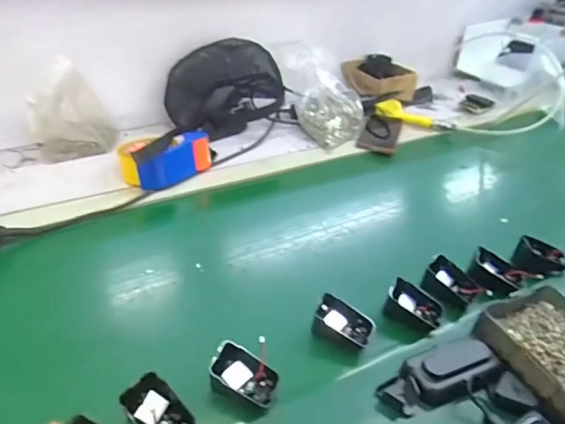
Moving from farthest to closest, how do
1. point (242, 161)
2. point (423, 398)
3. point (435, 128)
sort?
point (435, 128)
point (242, 161)
point (423, 398)

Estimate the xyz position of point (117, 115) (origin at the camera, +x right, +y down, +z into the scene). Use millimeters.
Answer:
(-388, -226, 1014)

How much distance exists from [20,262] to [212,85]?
0.52 meters

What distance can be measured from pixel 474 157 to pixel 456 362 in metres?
0.67

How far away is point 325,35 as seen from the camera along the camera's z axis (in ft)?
4.44

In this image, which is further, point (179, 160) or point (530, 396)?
point (179, 160)

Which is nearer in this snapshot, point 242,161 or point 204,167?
point 204,167

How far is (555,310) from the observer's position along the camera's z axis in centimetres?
56.1

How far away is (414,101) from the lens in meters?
1.16

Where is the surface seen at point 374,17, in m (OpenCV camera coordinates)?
(0.261, -0.559, 1.302)

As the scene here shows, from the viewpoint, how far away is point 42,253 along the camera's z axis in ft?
2.20

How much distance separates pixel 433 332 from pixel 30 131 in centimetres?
70.3

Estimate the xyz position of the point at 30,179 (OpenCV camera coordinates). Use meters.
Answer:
(-0.446, -0.058, 0.754)

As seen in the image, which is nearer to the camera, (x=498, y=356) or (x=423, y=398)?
(x=423, y=398)

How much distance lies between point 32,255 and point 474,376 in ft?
2.05

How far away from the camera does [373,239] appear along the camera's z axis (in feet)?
2.40

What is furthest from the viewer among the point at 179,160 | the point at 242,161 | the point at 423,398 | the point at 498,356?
the point at 242,161

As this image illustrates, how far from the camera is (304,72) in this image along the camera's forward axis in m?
0.92

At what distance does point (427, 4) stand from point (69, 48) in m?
0.95

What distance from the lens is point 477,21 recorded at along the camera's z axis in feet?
4.22

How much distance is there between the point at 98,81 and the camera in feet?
3.36

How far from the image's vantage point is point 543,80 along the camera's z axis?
114.5 cm

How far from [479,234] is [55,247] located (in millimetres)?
905
